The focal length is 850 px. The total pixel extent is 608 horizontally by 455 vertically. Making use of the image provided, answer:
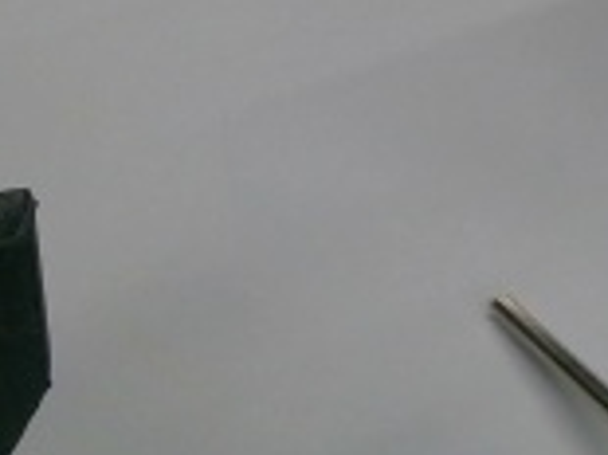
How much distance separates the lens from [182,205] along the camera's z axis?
0.236 m

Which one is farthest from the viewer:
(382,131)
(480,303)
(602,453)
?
(382,131)

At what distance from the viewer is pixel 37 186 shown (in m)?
0.241

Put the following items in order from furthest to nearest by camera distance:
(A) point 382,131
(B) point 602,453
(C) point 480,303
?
(A) point 382,131 > (C) point 480,303 > (B) point 602,453

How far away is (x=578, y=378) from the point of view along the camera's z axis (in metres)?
0.195

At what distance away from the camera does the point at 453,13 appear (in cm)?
29.6

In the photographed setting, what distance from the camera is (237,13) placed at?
297mm

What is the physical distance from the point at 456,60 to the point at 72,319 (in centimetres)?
14.9

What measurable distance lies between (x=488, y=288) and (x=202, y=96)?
110 mm

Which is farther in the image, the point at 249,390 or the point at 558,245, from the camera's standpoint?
the point at 558,245

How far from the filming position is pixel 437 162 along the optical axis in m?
0.246

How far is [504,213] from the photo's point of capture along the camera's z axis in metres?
0.233

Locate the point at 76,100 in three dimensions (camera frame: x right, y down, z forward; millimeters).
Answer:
(-71, -40, 266)

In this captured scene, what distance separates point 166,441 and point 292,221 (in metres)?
0.070

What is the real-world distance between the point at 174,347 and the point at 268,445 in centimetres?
3.4

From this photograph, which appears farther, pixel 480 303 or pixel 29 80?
pixel 29 80

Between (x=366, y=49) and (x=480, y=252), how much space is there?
9.2 cm

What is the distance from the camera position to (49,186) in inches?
9.50

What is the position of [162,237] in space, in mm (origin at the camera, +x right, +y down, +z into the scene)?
(-37, 2, 228)

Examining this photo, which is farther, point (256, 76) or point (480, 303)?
point (256, 76)

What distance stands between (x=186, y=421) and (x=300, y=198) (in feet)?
0.239

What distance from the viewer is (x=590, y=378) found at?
0.194m

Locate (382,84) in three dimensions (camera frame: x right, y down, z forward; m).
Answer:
(0.025, -0.046, 0.271)
